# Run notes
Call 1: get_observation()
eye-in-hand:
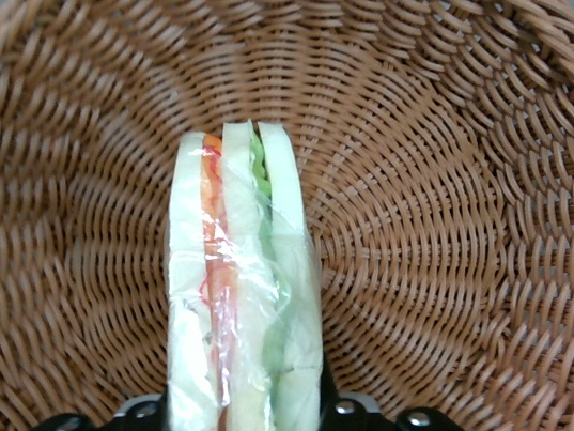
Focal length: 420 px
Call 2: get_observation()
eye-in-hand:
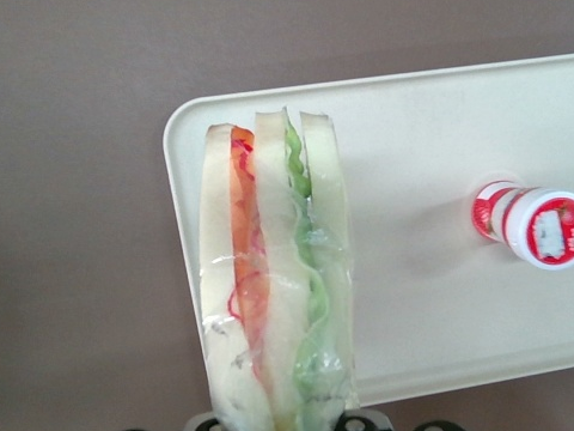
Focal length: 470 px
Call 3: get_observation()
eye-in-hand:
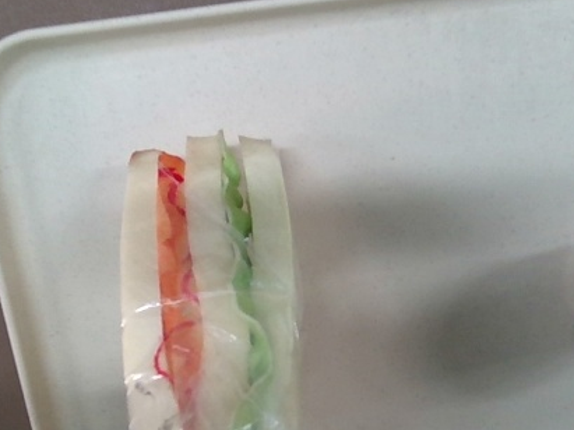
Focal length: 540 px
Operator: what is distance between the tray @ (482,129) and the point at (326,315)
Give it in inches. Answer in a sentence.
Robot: The point at (326,315) lies at a distance from the tray @ (482,129) of about 3.7 inches.
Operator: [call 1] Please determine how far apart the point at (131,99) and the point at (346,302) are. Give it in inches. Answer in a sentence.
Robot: Going straight from the point at (131,99) to the point at (346,302) covers 5.7 inches.
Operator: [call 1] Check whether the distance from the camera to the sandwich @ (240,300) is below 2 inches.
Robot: No.
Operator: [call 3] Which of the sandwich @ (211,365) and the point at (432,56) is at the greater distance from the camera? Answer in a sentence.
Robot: Measured from the camera, the farther of the sandwich @ (211,365) and the point at (432,56) is the point at (432,56).
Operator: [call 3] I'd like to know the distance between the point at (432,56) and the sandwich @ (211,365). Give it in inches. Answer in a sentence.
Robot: The direct distance between the point at (432,56) and the sandwich @ (211,365) works out to 5.7 inches.
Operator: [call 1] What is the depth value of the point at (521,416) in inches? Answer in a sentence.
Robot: The point at (521,416) has a depth from the camera of 7.1 inches.
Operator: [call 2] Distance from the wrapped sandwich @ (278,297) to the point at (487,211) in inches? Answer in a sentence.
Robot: A string stretched from the point at (487,211) to the wrapped sandwich @ (278,297) would measure 10.6 inches.
